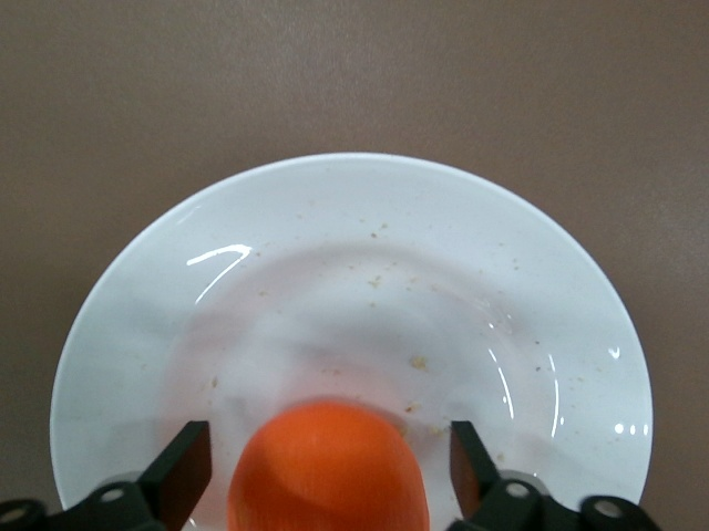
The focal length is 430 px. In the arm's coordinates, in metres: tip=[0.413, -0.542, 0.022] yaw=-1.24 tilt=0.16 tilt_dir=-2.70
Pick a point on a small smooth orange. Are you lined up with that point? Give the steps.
Small smooth orange: at (328, 465)
Going straight down, the gripper lands at: (331, 432)
Error right in the image: about 0.000 m
Error up in the image: about 0.004 m
Image right, in the arm's axes = (cos(yaw), sin(yaw)) = (cos(-1.24), sin(-1.24)) = (0.325, -0.946)
Image up, in the arm's axes = (-sin(yaw), cos(yaw)) = (0.946, 0.325)
Move = error right * image right + error up * image up = 0.000 * (0.325, -0.946) + 0.004 * (0.946, 0.325) = (0.004, 0.001) m
New position = tip + move = (0.413, -0.542) + (0.004, 0.001) = (0.417, -0.541) m
Distance to move = sqrt(0.004^2 + 0.001^2) = 0.004 m
Lined up (within 0.02 m)? 0.004 < 0.02, so yes
